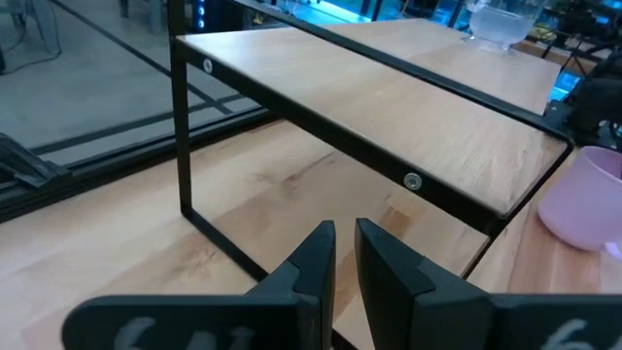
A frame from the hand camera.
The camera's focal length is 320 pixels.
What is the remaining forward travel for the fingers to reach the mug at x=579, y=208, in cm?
21 cm
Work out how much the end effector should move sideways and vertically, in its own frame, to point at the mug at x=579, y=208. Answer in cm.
right: 27 cm and down: 9 cm
